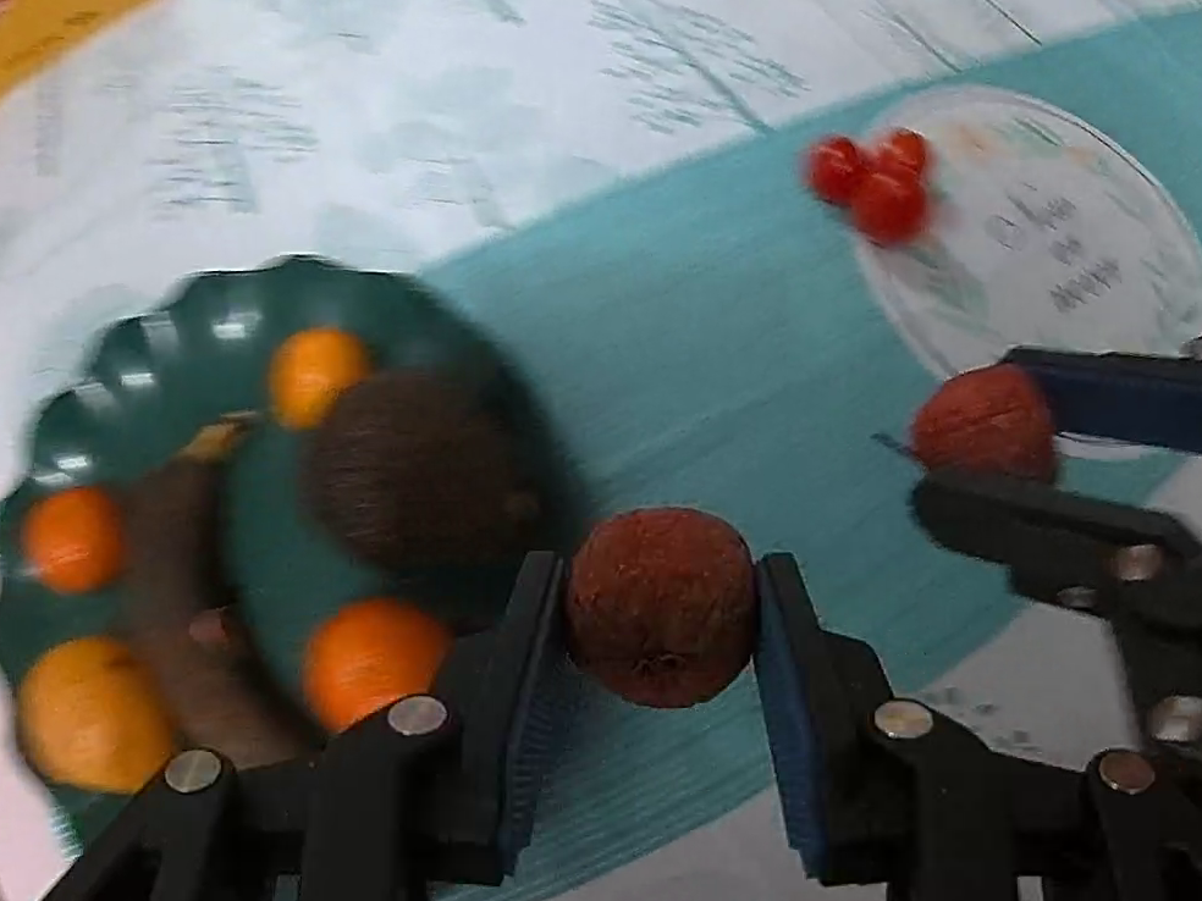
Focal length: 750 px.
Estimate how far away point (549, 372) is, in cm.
27.3
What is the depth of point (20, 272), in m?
0.291
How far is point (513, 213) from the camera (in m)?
0.304
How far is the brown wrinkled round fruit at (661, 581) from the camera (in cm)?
11.7
